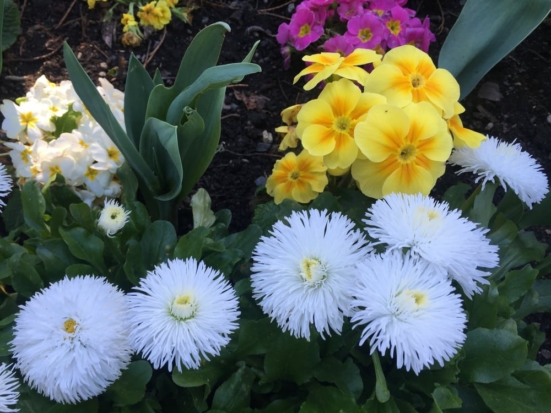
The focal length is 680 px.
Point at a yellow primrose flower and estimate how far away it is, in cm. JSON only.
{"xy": [401, 149], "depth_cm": 33.1}
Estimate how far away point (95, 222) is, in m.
0.343
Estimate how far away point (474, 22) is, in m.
0.383
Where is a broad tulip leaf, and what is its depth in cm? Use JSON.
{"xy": [106, 119], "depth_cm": 34.1}
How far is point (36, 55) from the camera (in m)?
0.515
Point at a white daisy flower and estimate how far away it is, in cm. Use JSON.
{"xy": [434, 237], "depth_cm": 27.3}
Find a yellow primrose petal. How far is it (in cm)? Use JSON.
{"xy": [382, 131], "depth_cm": 32.5}
